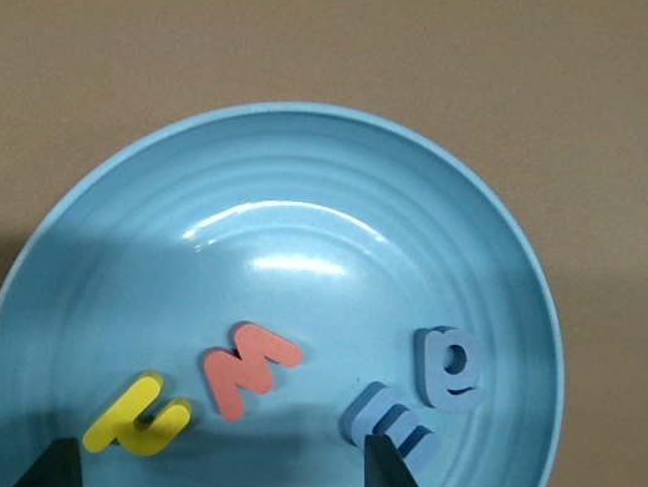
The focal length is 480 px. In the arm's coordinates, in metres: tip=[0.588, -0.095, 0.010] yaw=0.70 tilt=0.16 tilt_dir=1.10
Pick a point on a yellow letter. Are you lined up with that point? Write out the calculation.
Yellow letter: pixel (121, 417)
Spot straight below the gripper: (220, 430)
Gap right in the picture ≈ -0.034 m
Gap up in the picture ≈ 0.009 m
Picture right, in the arm's axes = (cos(yaw), sin(yaw)) = (cos(0.70), sin(0.70)) = (0.765, 0.644)
Picture up, in the arm's axes = (-sin(yaw), cos(yaw)) = (-0.644, 0.765)
Move = gap right × picture right + gap up × picture up = -0.034 × (0.765, 0.644) + 0.009 × (-0.644, 0.765) = (-0.032, -0.015) m
New position = tip + move = (0.588, -0.095) + (-0.032, -0.015) = (0.556, -0.110) m
Length of the move = √((-0.032)² + (-0.015)²) = 0.035 m
Lined up (within 0.02 m)? 0.035 ≥ 0.02, so no
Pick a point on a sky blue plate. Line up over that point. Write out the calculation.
Sky blue plate: pixel (265, 191)
Spot straight below the gripper: (220, 430)
Gap right in the picture ≈ 0.018 m
Gap up in the picture ≈ 0.085 m
Picture right, in the arm's axes = (cos(yaw), sin(yaw)) = (cos(0.70), sin(0.70)) = (0.765, 0.644)
Picture up, in the arm's axes = (-sin(yaw), cos(yaw)) = (-0.644, 0.765)
Move = gap right × picture right + gap up × picture up = 0.018 × (0.765, 0.644) + 0.085 × (-0.644, 0.765) = (-0.041, 0.077) m
New position = tip + move = (0.588, -0.095) + (-0.041, 0.077) = (0.547, -0.018) m
Length of the move = √((-0.041)² + 0.077²) = 0.087 m
Lined up before the move (within 0.02 m)? 0.087 ≥ 0.02, so no
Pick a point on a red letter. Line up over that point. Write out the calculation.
Red letter: pixel (250, 368)
Spot straight below the gripper: (220, 430)
Gap right in the picture ≈ 0.011 m
Gap up in the picture ≈ 0.024 m
Picture right, in the arm's axes = (cos(yaw), sin(yaw)) = (cos(0.70), sin(0.70)) = (0.765, 0.644)
Picture up, in the arm's axes = (-sin(yaw), cos(yaw)) = (-0.644, 0.765)
Move = gap right × picture right + gap up × picture up = 0.011 × (0.765, 0.644) + 0.024 × (-0.644, 0.765) = (-0.007, 0.025) m
New position = tip + move = (0.588, -0.095) + (-0.007, 0.025) = (0.581, -0.070) m
Length of the move = √((-0.007)² + 0.025²) = 0.026 m
Lined up before the move (within 0.02 m)? 0.026 ≥ 0.02, so no
